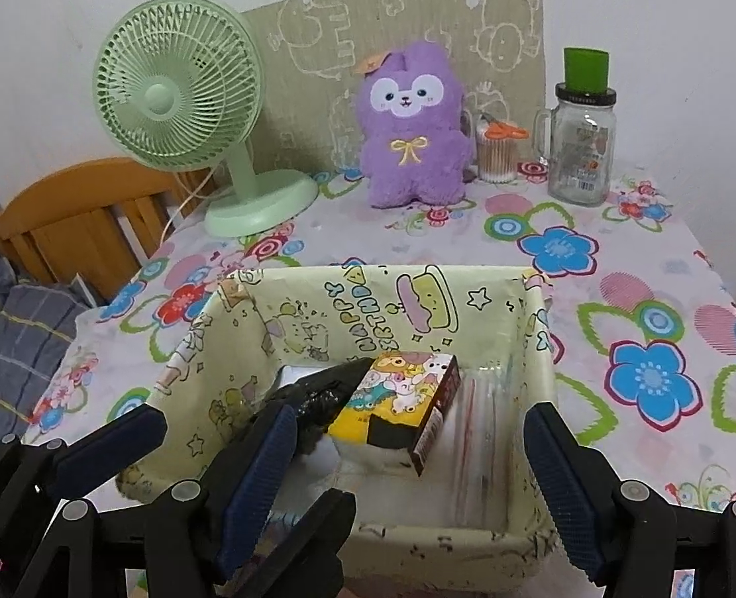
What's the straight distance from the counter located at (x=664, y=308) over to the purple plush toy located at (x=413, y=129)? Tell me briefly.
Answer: Just about 33.4 cm.
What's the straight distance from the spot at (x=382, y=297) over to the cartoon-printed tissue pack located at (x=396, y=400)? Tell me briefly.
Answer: Just about 6.3 cm.
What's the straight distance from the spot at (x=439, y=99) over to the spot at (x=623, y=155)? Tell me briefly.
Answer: Just about 30.7 cm.
